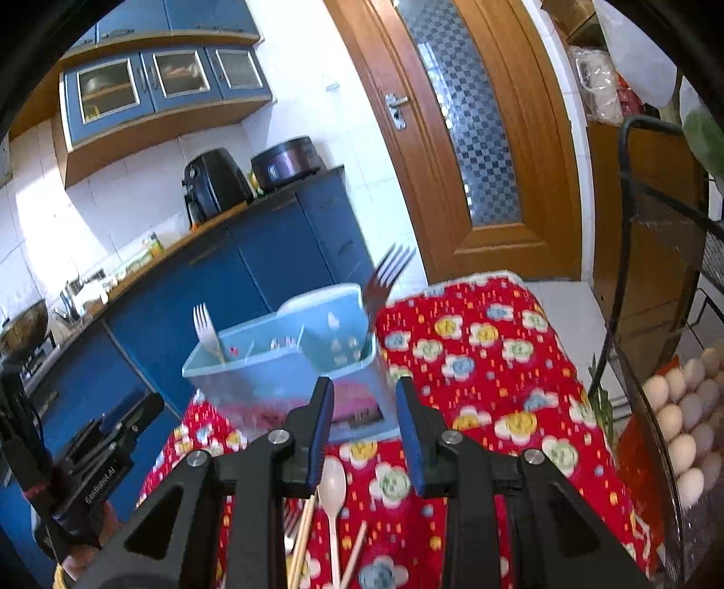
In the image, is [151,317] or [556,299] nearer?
[151,317]

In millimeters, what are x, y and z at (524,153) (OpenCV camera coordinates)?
(704, -702, 908)

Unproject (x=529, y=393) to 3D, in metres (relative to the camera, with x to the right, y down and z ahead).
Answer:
(0.168, 0.080, 0.237)

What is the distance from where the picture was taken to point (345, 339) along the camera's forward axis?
10.77 inches

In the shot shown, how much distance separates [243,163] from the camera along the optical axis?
1345mm

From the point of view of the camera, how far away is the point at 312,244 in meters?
1.135

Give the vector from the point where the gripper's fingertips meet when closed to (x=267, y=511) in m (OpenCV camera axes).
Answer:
(-0.023, 0.009, -0.080)

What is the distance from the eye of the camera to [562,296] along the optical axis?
3.602 ft

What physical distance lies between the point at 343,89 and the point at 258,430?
56.25 inches

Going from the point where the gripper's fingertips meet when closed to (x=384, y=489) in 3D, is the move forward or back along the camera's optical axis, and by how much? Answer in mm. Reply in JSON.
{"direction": "forward", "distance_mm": 80}

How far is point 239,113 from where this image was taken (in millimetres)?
1100

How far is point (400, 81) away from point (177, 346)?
4.345 ft

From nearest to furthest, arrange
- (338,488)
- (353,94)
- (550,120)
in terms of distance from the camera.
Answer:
(338,488), (550,120), (353,94)

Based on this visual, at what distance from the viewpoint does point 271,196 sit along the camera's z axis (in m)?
0.886

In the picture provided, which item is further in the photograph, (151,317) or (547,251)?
(547,251)

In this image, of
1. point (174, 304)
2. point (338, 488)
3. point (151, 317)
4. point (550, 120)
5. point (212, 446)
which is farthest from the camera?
point (550, 120)

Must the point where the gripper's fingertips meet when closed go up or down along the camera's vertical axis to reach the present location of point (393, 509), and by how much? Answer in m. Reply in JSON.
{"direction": "down", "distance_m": 0.127}

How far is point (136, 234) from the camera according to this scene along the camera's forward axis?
0.850 metres

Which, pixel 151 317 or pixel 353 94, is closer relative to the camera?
pixel 151 317

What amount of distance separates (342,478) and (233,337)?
18.4cm

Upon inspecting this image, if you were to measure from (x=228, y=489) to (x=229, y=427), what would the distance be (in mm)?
352

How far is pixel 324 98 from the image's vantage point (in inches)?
42.29

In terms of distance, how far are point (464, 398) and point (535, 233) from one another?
1.199 metres

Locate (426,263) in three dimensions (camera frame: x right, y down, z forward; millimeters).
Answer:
(336, -271, 1444)

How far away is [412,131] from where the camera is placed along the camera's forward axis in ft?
3.407

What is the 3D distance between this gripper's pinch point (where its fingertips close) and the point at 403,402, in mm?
29

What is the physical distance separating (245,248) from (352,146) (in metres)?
0.804
